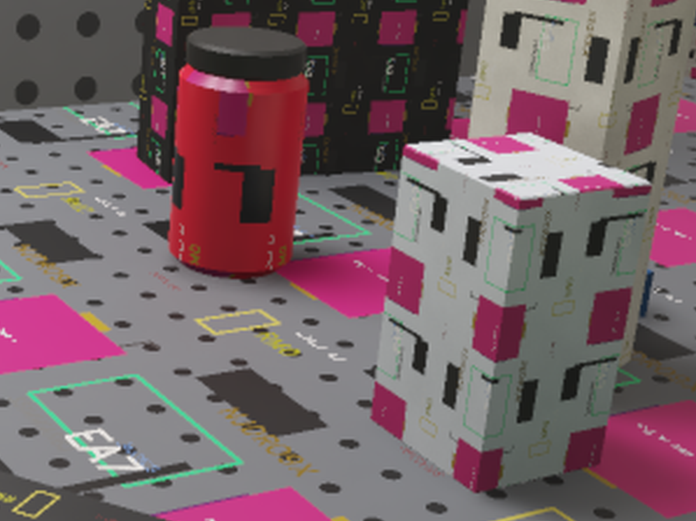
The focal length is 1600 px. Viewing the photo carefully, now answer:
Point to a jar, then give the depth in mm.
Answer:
(238, 152), 801 mm

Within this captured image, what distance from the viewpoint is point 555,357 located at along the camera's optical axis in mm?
630

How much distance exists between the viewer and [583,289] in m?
0.626

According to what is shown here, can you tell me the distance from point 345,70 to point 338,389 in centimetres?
34.0

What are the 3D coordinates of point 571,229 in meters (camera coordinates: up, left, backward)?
(0.012, -0.083, -0.611)

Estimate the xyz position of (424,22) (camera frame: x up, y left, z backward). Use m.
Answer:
(0.149, -0.047, -1.018)

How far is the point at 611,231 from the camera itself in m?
0.623

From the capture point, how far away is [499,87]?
70.3 centimetres

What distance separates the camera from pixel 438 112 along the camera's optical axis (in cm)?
104.6

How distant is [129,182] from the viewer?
38.14 inches

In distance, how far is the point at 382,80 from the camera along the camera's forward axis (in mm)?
1018

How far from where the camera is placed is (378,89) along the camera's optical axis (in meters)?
1.019

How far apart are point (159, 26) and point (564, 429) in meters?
0.430
